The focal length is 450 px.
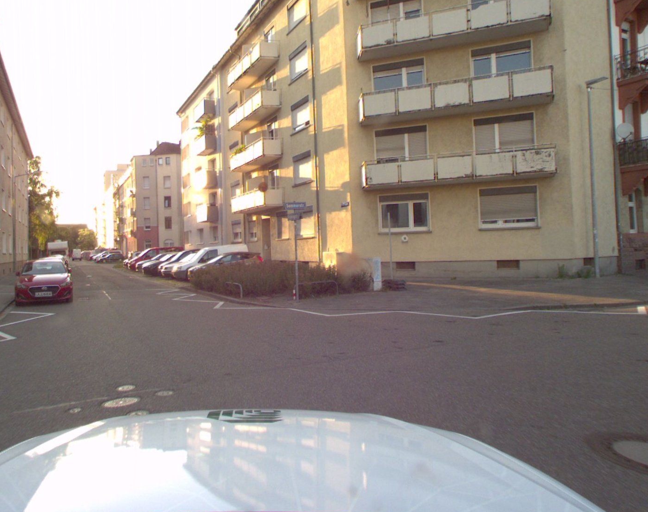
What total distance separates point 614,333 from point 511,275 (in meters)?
11.3

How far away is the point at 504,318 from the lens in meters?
10.2

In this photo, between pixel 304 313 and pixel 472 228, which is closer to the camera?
pixel 304 313

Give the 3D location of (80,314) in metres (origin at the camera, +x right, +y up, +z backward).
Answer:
(-6.28, -1.50, -10.65)

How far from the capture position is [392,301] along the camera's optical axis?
12.9 meters

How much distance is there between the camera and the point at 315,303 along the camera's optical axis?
1300 cm

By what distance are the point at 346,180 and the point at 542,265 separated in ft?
27.0

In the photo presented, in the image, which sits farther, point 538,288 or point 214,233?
point 214,233

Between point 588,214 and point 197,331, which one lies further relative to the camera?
point 588,214

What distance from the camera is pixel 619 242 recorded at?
20734 mm

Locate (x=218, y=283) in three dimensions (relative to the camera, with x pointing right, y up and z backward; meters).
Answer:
(-4.04, -1.01, -16.41)

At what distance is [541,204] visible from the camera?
19125 mm

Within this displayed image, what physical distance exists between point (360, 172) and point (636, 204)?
38.6 feet

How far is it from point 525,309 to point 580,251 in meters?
9.05

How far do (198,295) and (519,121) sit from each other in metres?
14.1

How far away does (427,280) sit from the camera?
57.8 feet

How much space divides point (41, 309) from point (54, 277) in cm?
165

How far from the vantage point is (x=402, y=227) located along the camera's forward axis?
2016cm

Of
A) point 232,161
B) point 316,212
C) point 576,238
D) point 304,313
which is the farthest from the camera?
point 232,161

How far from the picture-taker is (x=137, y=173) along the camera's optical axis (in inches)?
2784

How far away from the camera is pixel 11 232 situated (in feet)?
109

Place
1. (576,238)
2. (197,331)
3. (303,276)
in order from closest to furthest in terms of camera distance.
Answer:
(197,331) < (303,276) < (576,238)

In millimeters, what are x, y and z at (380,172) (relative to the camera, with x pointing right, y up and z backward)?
(2053, 3371, -18990)
